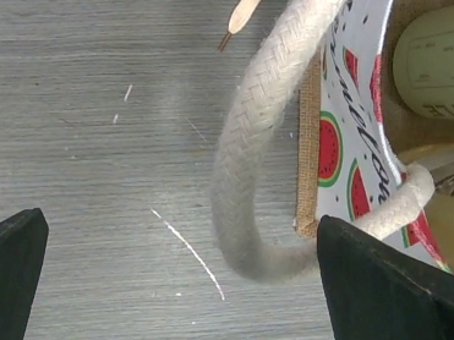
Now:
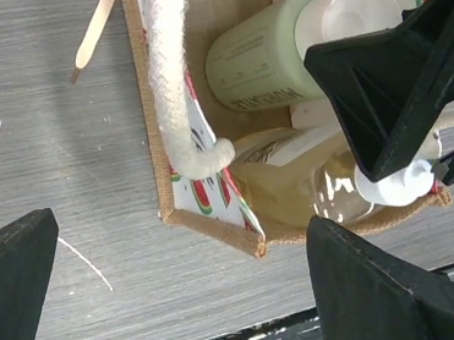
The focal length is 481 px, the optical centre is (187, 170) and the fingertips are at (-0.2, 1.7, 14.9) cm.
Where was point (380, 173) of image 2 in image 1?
out of view
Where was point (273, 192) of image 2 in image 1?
out of view
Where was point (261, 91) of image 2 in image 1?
out of view
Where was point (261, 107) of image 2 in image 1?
out of view
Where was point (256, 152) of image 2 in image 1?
[447, 179]
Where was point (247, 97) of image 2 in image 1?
out of view
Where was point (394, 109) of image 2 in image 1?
out of view
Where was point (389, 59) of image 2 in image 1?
out of view
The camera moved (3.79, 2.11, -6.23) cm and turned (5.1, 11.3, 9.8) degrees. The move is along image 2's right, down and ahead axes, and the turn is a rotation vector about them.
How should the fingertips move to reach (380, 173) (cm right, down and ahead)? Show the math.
In image 1: out of view, so can't triangulate
Depth ≈ 20.5 cm
Right of the camera = (x - centre x) * depth / focal length = (380 - 187) * 20.5 / 481 = 8.2 cm
Down from the camera = (y - centre y) * depth / focal length = (173 - 170) * 20.5 / 481 = 0.1 cm
Offset = (right, down, depth) - fingertips = (8.2, 0.1, 20.5) - (-0.2, 1.7, 14.9) = (8.4, -1.6, 5.6) cm
Would closing now pinch that exact spot? no
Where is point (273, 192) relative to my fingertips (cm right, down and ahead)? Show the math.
In image 1: out of view, so can't triangulate
Depth ≈ 27.7 cm
Right of the camera = (x - centre x) * depth / focal length = (273 - 187) * 27.7 / 481 = 5.0 cm
Down from the camera = (y - centre y) * depth / focal length = (192 - 170) * 27.7 / 481 = 1.3 cm
Offset = (right, down, depth) - fingertips = (5.0, 1.3, 27.7) - (-0.2, 1.7, 14.9) = (5.2, -0.4, 12.8) cm
Would closing now pinch that exact spot? no
